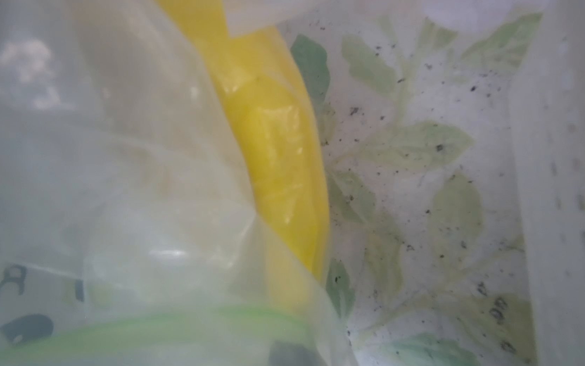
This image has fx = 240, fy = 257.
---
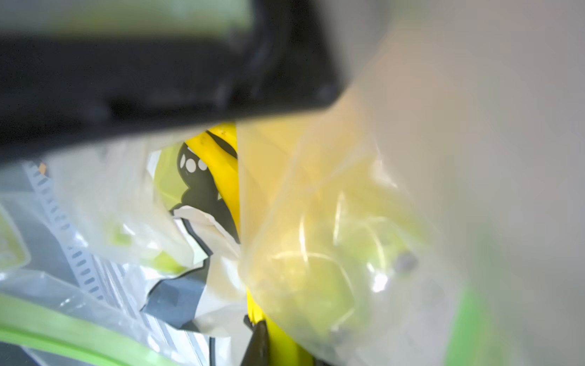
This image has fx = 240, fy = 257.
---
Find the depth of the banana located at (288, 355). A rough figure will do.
7 cm
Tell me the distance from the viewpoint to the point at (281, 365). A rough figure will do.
7 cm
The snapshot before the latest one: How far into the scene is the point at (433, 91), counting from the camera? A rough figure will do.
13 cm
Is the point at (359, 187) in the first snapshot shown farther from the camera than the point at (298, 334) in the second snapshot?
Yes
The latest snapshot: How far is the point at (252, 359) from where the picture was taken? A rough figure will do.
7 cm
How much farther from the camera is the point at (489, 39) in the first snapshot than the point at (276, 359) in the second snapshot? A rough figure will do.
6 cm
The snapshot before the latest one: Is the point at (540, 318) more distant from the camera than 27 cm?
No
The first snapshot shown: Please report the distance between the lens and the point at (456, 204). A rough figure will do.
13 cm
